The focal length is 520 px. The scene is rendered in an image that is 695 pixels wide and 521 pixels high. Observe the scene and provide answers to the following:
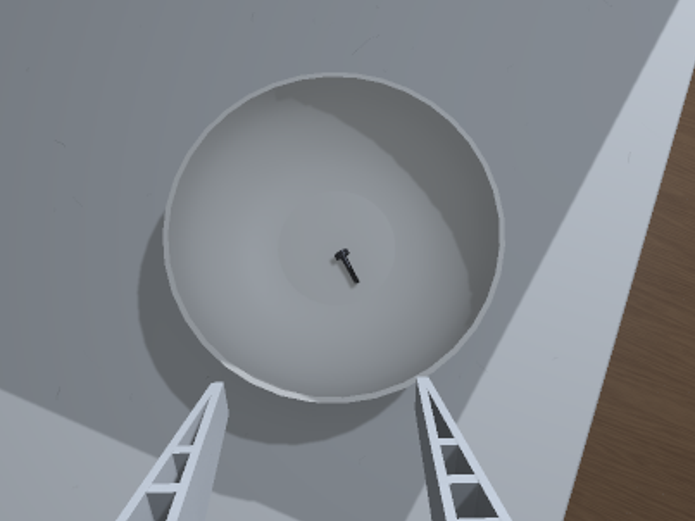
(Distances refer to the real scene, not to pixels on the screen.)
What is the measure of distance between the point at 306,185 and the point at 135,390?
17.1cm

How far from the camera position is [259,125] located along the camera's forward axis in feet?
1.083

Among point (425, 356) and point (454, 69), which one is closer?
point (425, 356)

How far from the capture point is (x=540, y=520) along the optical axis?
1.037 feet

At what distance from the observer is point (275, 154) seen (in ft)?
1.129

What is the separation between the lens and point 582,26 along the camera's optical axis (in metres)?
0.384

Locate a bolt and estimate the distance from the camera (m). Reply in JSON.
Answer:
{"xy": [347, 264], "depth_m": 0.337}

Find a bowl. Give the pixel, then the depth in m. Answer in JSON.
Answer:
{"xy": [319, 202], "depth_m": 0.352}

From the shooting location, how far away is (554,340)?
33.8cm

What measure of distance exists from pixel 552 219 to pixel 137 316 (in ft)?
0.932

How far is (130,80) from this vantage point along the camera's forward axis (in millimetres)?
374

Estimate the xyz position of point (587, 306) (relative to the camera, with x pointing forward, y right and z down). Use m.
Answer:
(0.342, 0.158, 0.030)

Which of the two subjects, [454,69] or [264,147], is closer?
[264,147]

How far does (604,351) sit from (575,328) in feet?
0.075

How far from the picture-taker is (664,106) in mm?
371

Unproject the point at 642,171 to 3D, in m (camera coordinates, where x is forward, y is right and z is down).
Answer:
(0.361, 0.207, -0.062)

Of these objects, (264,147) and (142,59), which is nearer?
(264,147)

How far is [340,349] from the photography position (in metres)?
0.323

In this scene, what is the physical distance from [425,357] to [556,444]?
0.108m
